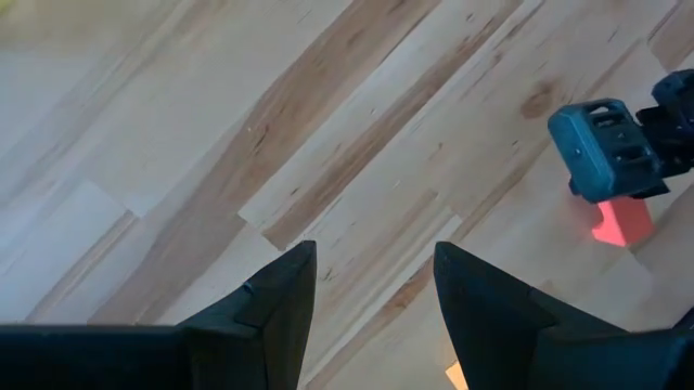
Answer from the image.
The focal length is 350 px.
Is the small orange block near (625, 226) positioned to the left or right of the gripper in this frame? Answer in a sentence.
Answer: Pretty sure it's right.
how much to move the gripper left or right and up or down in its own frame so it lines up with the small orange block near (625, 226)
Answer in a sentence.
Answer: You'd move 20.0 cm to the right and 5.6 cm down.
